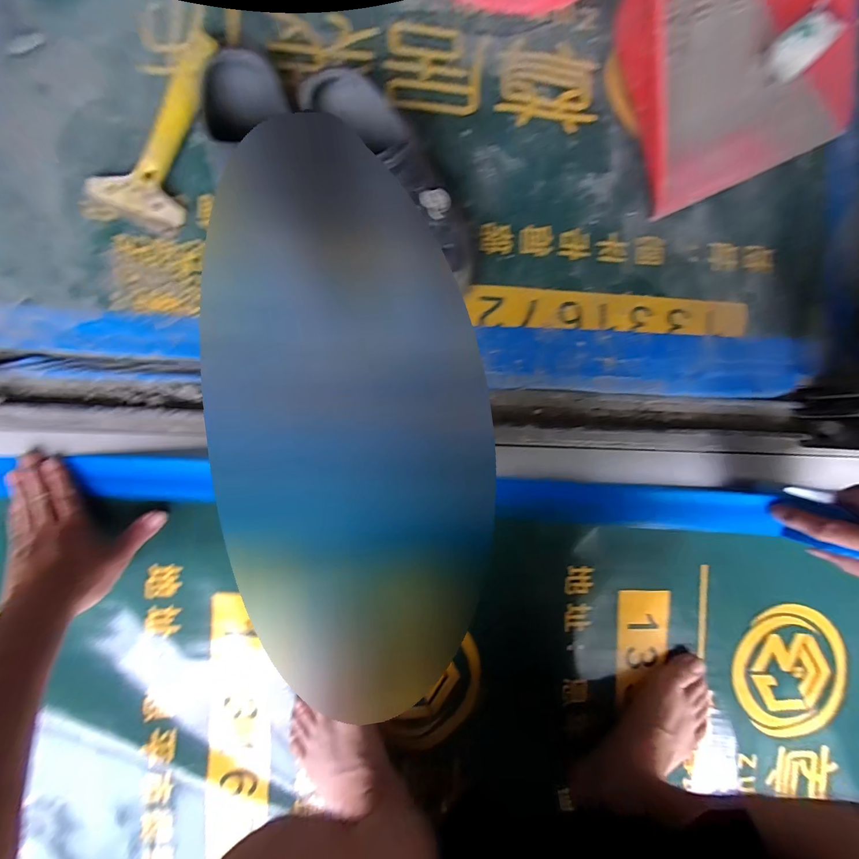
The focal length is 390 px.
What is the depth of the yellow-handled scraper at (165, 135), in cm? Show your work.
Endpoints: (199, 28), (161, 235)
Actual size ≈ 21.3 cm
Apparent size = √((199 − 161)² + (235 − 28)²) = 210 px
Distance from the camera = focal length × actual size / apparent size = 390 × 21.3 / 210 = 39.6 cm
